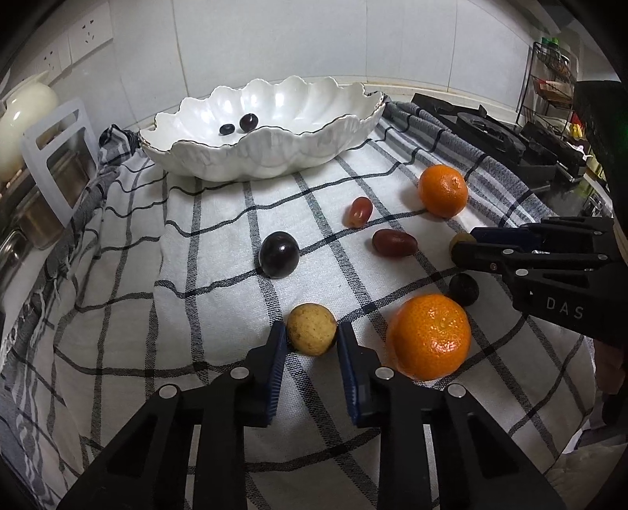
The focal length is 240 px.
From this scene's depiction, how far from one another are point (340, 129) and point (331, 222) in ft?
0.245

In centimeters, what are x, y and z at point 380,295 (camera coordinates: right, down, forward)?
(4.3, 1.8, 14.5)

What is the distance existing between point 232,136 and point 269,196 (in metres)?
0.160

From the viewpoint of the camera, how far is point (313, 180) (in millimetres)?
221

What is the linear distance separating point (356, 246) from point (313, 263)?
34mm

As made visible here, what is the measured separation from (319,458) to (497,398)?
4.32 inches

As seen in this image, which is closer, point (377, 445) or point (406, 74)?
point (377, 445)

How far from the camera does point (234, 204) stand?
7.90 inches

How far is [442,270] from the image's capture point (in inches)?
6.09

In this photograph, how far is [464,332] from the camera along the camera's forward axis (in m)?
0.097

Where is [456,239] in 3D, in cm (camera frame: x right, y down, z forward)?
(10.5, -2.0, 15.1)

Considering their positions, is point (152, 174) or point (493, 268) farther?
point (152, 174)

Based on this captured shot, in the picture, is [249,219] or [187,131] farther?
[187,131]

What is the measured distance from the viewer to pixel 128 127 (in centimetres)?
28.2

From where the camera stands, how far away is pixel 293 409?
0.106 metres

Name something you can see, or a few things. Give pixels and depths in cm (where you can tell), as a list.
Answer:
- checked cloth (220, 297): 14.6 cm
- speckled yellow fruit (311, 328): 11.2 cm
- white scalloped bowl (251, 156): 16.2 cm
- wire rack (550, 79)
- grey holder (59, 156)

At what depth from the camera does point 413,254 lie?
0.538ft

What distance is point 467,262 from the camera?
13.5cm
